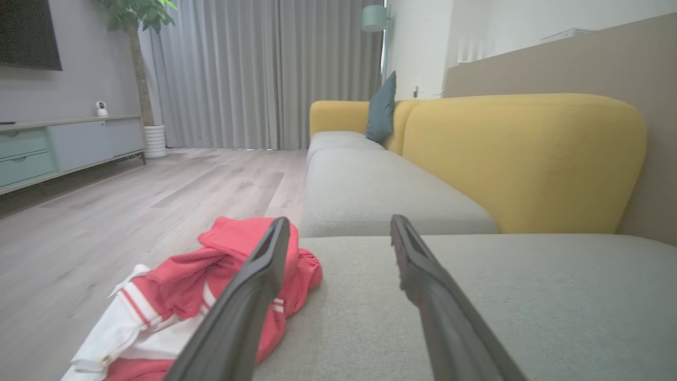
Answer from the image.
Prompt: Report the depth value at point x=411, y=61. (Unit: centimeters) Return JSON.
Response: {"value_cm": 240.8}

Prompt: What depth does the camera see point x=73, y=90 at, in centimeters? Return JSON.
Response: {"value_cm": 211.8}

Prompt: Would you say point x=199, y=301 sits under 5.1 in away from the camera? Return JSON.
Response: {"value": false}

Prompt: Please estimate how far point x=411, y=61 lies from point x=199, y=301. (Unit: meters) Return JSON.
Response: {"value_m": 2.707}

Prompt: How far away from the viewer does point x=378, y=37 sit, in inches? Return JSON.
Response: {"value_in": 133.9}

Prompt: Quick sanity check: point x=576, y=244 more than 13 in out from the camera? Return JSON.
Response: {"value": true}

